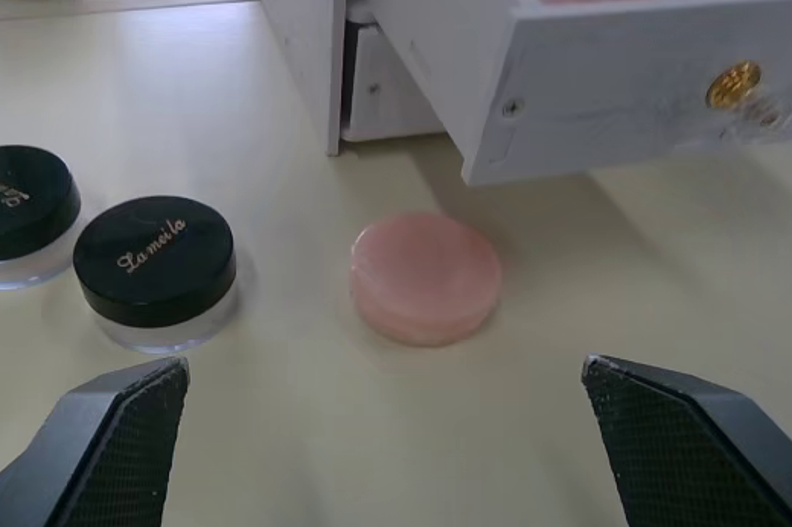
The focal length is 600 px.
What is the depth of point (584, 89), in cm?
15.4
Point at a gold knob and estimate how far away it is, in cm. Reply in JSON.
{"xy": [734, 86], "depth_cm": 16.6}
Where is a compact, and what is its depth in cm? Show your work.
Position in the image: (156, 258)
Edges: (82, 287), (234, 262)
Size in the image = sqrt((234 - 82)^2 + (287 - 262)^2) = 154 px
True size: about 4.9 cm
Distance = focal length * true size / size in the image = 600 * 4.9 / 154 = 19.1 cm
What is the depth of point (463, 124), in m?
0.17
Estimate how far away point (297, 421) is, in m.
0.19
